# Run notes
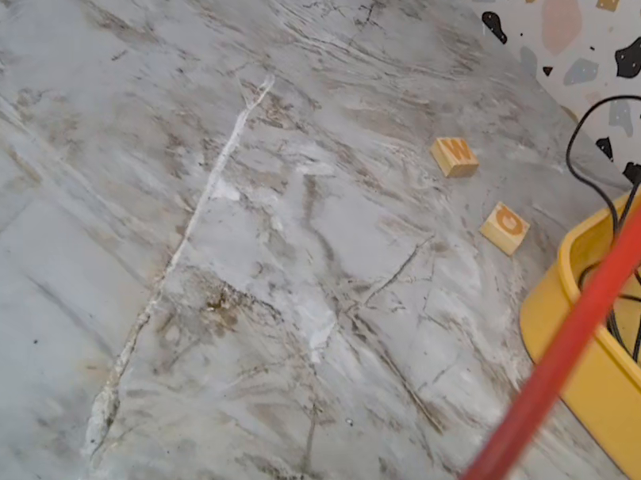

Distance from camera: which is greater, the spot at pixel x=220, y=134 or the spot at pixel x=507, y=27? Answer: spot at pixel x=507, y=27
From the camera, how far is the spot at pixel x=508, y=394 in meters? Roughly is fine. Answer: 0.32
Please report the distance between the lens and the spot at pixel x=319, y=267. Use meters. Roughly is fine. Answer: 0.33
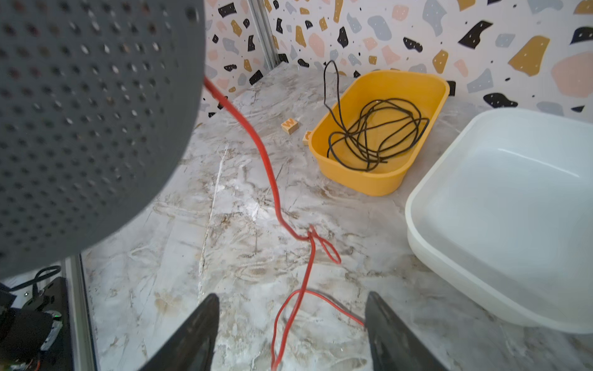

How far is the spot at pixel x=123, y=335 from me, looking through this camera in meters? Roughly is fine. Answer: 0.31
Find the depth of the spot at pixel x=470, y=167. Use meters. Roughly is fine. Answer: 0.32
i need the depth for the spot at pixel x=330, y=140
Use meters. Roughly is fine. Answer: 0.37
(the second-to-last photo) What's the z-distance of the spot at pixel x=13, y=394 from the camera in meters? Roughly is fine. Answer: 0.24
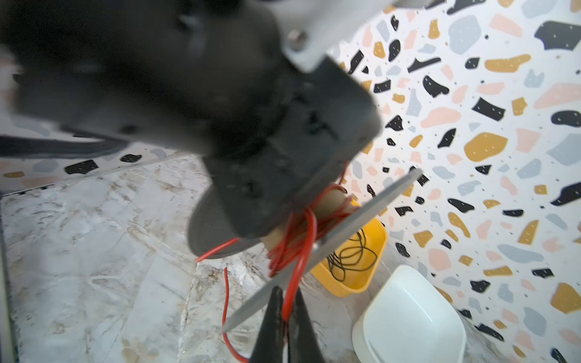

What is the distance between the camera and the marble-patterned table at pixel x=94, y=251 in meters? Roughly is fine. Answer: 0.37
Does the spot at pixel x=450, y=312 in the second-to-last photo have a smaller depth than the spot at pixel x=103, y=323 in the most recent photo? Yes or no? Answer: yes
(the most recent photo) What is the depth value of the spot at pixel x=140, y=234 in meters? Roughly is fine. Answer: 0.41
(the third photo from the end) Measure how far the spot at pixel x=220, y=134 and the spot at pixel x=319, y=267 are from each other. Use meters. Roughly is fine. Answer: 0.12
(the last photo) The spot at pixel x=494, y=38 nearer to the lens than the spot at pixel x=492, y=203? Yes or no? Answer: yes
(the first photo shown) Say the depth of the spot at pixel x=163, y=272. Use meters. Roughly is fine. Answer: 0.29
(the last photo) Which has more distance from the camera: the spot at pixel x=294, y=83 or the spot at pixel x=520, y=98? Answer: spot at pixel x=520, y=98
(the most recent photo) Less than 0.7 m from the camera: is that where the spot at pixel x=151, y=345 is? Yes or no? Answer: yes
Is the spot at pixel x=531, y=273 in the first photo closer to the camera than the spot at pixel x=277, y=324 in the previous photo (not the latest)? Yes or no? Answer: no
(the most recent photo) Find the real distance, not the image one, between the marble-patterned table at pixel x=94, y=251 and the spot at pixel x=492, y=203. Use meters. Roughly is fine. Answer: 0.81
